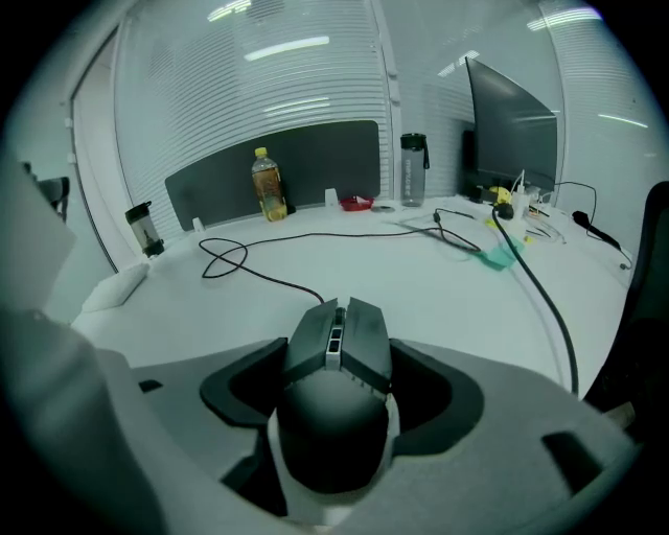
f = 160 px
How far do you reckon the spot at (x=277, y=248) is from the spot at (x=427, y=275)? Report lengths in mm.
About 248 millimeters, straight-line.
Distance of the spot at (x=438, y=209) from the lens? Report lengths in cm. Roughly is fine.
32 centimeters from the camera.
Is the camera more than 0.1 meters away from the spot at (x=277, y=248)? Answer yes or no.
Yes.
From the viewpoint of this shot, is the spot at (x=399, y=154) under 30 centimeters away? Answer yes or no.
No.
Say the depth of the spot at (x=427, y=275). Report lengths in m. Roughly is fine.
That's 0.17 meters.
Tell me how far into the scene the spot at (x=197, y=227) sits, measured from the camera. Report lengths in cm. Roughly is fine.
I'd estimate 50 centimeters.
